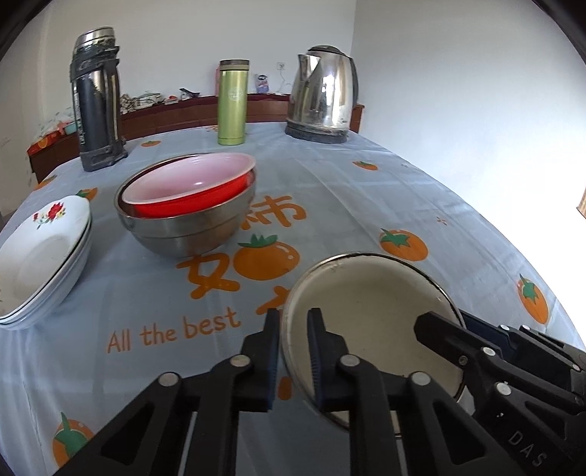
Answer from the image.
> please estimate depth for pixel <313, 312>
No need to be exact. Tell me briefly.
Depth: 0.11 metres.
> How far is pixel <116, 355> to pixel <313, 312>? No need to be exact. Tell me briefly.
It's about 0.14 metres.
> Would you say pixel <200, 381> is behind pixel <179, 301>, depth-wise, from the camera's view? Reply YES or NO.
NO
